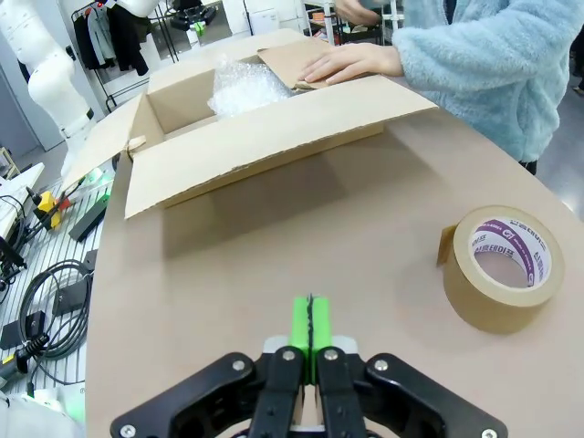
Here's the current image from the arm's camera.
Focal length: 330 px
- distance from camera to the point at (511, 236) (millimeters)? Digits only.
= 265
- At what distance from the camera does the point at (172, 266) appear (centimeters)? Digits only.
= 36.2
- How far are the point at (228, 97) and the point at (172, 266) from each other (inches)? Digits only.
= 10.8
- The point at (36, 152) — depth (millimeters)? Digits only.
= 3571
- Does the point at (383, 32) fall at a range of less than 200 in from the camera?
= Yes
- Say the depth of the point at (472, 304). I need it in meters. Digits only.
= 0.233
